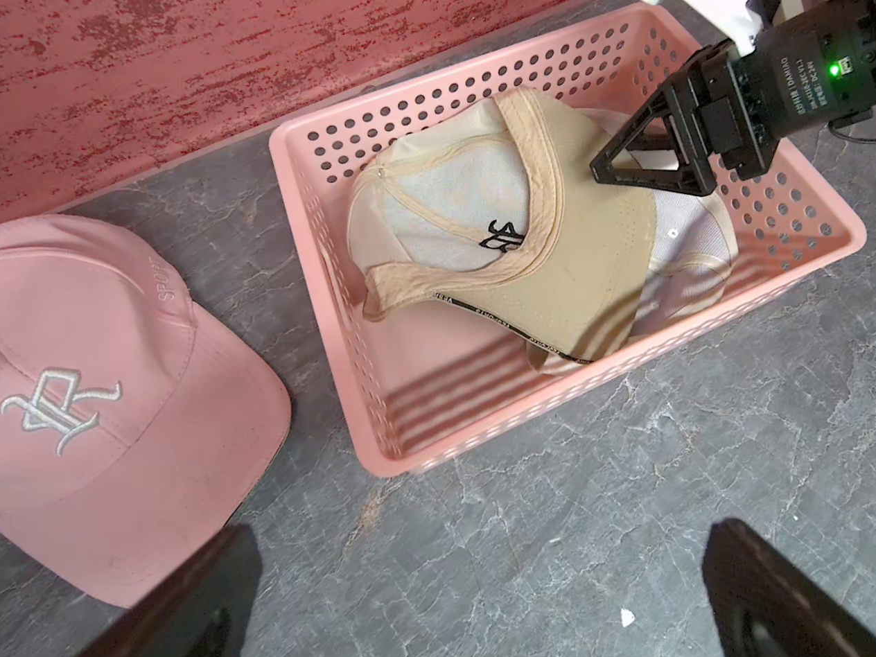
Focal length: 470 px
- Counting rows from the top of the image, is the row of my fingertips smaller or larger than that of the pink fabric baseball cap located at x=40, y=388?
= larger
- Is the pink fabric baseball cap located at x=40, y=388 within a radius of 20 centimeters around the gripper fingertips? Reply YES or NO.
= NO
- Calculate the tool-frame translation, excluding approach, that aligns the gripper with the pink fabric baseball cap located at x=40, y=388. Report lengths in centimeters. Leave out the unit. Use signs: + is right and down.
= -24.3, 7.8
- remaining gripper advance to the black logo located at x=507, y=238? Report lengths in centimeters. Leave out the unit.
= 28.7
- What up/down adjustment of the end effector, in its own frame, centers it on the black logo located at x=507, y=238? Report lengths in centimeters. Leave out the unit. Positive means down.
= 5.3
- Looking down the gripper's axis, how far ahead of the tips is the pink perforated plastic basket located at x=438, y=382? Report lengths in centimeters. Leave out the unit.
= 21.3
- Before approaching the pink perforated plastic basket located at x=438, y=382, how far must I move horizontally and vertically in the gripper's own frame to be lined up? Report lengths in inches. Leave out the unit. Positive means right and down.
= -1.2, 5.1
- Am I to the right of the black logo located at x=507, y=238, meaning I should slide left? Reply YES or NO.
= NO
